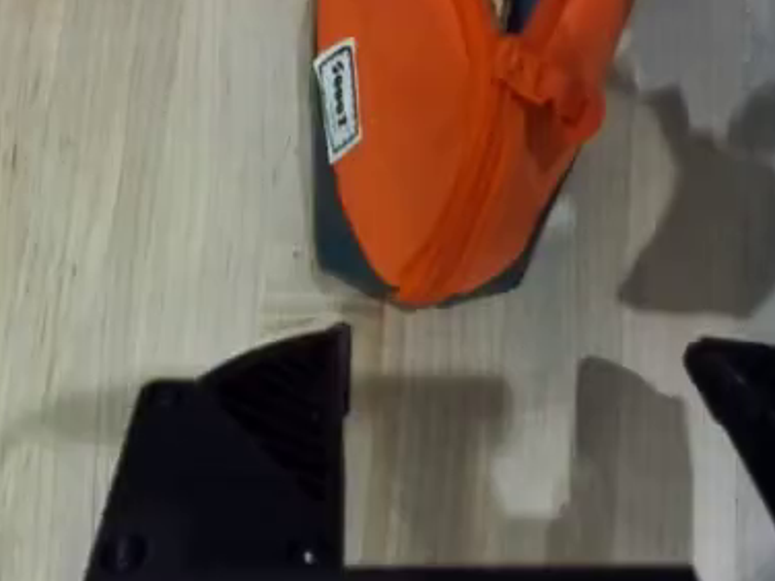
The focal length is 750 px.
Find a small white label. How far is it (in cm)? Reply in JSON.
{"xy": [341, 99], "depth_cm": 25.0}
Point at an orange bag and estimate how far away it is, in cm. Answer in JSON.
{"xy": [452, 126], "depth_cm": 20.9}
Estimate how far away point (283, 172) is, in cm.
29.2
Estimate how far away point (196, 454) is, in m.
0.146
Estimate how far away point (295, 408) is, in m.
0.168
